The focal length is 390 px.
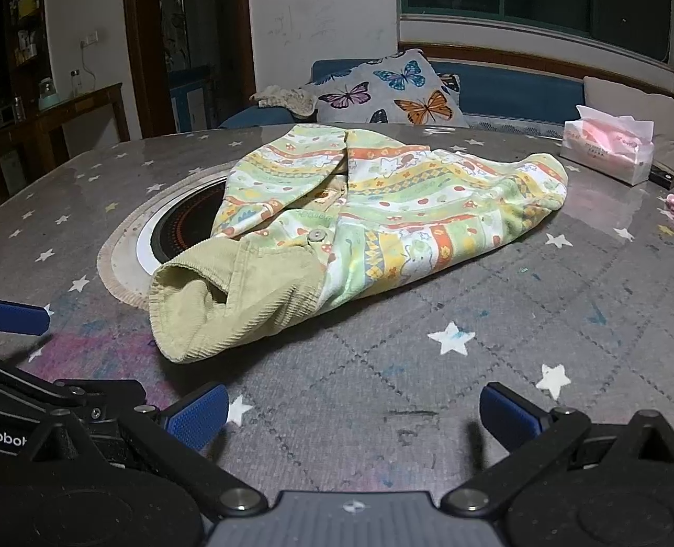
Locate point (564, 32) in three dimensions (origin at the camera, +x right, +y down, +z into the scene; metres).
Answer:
(1.517, -1.673, 1.932)

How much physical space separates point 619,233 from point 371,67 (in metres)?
1.579

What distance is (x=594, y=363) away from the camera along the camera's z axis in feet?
0.569

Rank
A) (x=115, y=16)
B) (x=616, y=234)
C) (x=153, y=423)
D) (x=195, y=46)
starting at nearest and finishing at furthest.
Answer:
(x=153, y=423) < (x=616, y=234) < (x=115, y=16) < (x=195, y=46)

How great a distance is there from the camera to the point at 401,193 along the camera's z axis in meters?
0.341

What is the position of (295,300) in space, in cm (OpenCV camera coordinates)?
(-2.0, 1.4, 19.2)

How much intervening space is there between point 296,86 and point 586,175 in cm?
187.8

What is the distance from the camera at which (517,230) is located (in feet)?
0.898

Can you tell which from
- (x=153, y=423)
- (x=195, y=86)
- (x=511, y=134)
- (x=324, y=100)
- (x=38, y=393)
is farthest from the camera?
(x=195, y=86)

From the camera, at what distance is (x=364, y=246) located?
0.233 metres

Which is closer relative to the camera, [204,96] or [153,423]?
[153,423]

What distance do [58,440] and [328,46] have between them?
2151 millimetres

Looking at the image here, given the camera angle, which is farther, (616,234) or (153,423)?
(616,234)

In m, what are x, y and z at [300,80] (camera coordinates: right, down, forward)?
(-0.207, -1.062, 1.943)

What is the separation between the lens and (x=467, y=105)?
170.1cm

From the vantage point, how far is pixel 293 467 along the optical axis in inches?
5.71

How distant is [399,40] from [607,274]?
2236 millimetres

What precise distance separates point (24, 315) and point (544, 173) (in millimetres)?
463

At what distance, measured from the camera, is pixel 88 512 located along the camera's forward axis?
0.043m

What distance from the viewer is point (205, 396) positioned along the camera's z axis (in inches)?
4.47

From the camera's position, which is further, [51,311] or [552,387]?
[51,311]

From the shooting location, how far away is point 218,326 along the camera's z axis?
0.172 metres

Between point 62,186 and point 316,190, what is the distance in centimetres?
46.8
